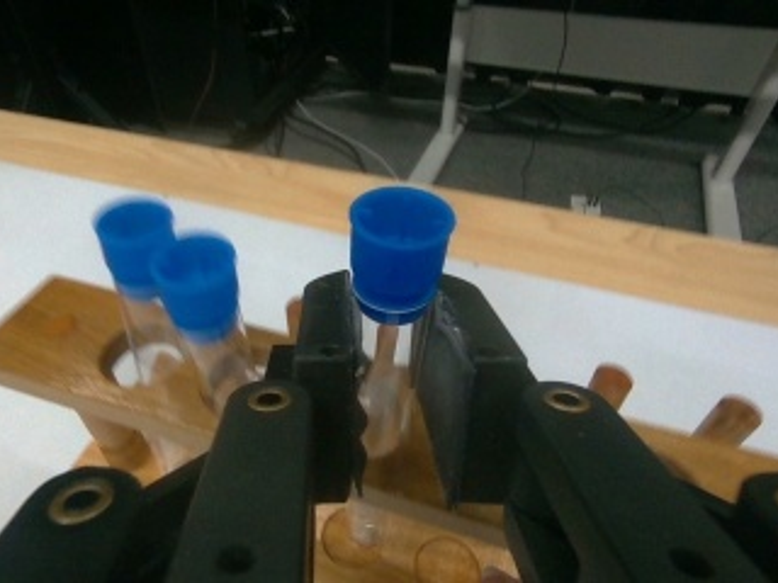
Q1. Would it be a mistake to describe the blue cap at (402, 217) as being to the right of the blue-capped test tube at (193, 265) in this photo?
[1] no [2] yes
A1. 1

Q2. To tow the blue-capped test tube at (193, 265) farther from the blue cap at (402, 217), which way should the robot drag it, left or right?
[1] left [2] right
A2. 1

